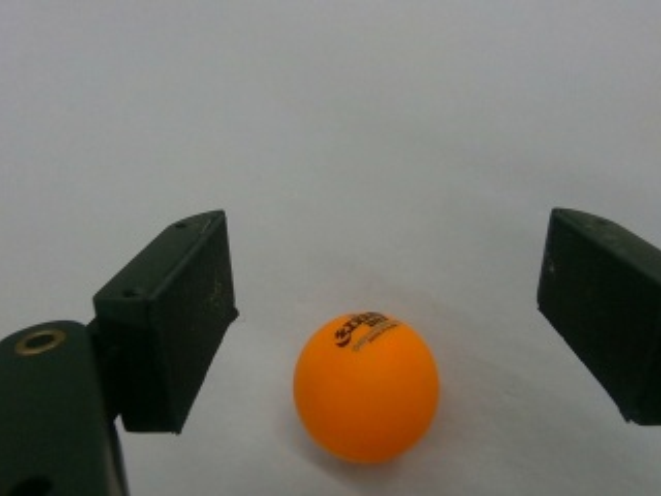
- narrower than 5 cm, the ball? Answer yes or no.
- yes
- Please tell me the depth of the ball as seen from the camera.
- around 11.5 cm
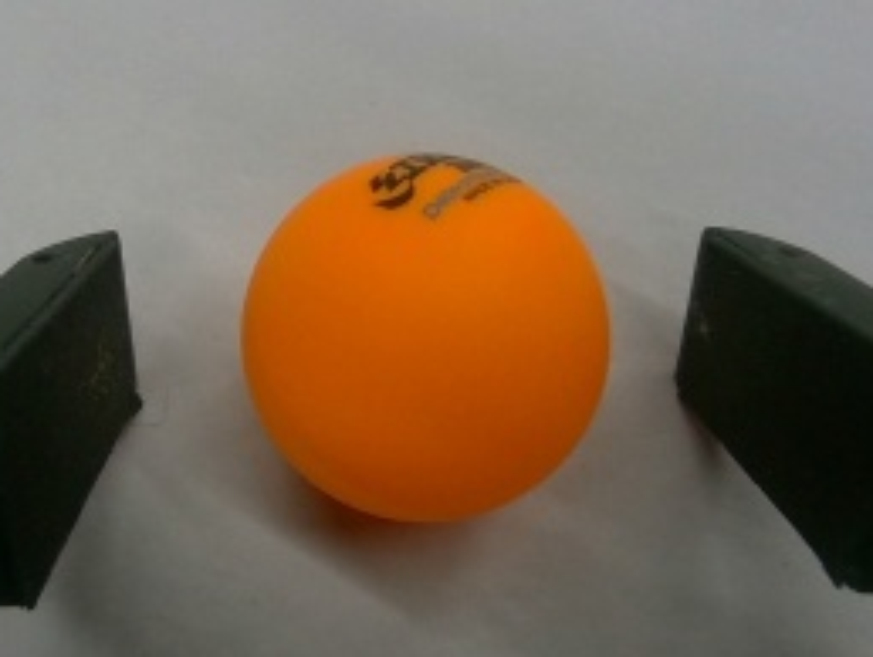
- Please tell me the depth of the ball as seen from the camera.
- around 7.3 cm
